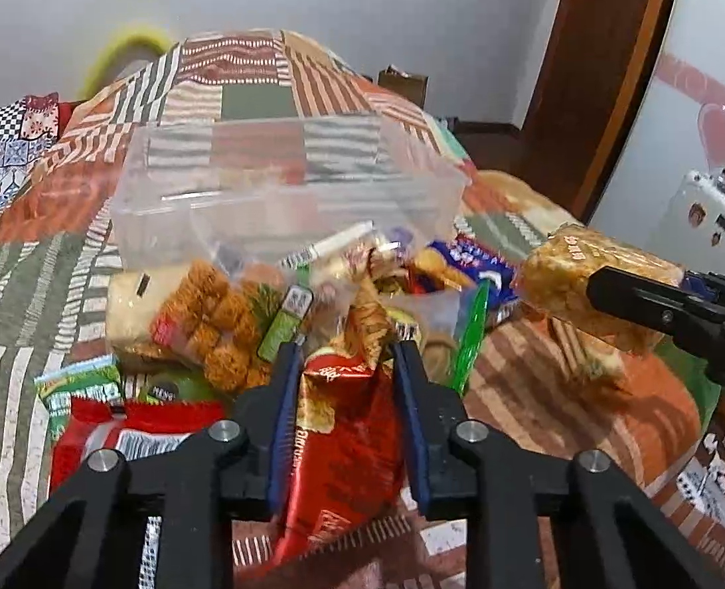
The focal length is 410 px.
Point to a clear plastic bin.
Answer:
[284, 181]

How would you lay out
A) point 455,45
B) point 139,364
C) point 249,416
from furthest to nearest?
point 455,45
point 139,364
point 249,416

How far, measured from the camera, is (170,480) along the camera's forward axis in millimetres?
64

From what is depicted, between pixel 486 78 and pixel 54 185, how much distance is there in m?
2.234

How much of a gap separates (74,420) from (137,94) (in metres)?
0.570

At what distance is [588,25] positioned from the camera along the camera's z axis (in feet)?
5.165

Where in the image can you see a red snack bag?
(350, 440)

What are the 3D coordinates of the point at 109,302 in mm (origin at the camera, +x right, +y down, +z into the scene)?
(-145, 8, 204)

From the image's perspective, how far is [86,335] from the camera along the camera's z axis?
0.226 meters

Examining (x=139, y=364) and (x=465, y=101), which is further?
(x=465, y=101)

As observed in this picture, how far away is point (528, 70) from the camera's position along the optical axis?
203.9cm

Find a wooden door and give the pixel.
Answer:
[603, 22]

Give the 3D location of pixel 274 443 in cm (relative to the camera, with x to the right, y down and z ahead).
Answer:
(-1.9, 3.3, 8.3)

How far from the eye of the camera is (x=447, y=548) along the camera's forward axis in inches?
5.59

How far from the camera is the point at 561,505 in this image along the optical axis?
6.8 cm

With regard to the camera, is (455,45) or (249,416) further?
(455,45)

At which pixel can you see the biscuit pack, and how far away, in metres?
(583, 287), 0.159 metres

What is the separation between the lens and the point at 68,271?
10.24 inches

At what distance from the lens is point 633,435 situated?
199 millimetres

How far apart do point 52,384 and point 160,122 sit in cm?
40.9

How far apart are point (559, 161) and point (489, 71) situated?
2.123ft
